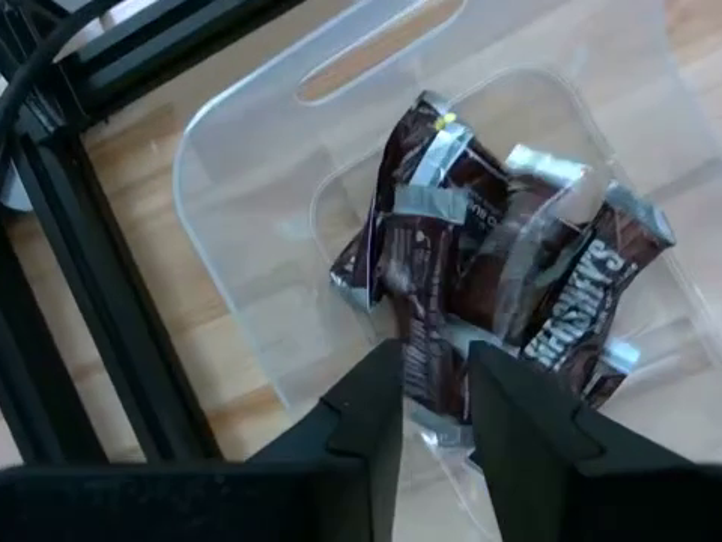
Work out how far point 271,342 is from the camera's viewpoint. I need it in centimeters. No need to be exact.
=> About 22 cm from the camera.
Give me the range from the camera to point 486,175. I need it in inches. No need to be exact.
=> Around 7 in.
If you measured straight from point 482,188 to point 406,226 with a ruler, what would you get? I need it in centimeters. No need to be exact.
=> approx 3 cm
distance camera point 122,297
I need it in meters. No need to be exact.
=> 0.21 m from the camera.
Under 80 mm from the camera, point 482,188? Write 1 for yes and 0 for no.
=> 0
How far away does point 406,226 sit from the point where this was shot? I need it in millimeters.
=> 172 mm.
